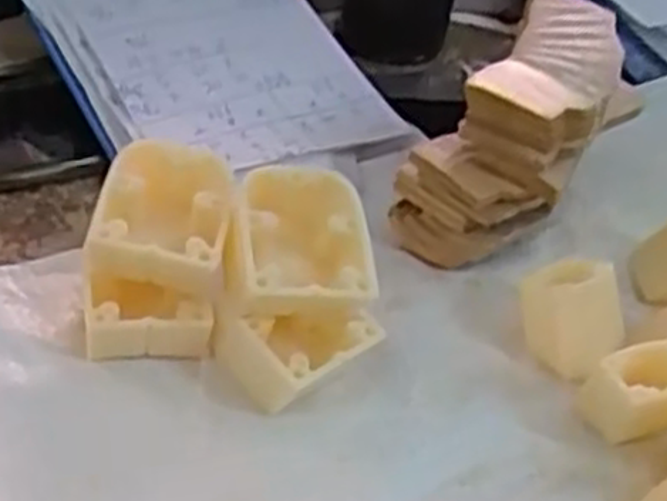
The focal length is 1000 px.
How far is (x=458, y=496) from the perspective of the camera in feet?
1.24

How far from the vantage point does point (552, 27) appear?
500 millimetres

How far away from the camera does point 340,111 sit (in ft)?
1.75

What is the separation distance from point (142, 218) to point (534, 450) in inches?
6.99

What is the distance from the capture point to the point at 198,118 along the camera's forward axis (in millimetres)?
499

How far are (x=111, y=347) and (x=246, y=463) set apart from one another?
0.242 ft

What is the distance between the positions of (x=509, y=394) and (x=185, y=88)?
0.733ft

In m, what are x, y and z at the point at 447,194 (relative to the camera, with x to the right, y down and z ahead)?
(0.049, -0.024, 0.466)

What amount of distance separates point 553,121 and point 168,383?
19.7 centimetres

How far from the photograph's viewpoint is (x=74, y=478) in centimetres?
34.8

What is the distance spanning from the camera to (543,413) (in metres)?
0.42

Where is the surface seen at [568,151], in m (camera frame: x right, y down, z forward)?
(0.102, -0.042, 0.474)

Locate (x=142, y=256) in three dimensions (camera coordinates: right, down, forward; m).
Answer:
(-0.072, 0.002, 0.373)

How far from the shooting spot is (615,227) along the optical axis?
1.717 feet

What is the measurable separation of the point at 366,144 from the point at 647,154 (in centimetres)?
15.9

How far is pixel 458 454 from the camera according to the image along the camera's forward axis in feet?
1.28

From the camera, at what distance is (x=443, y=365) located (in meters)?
0.43
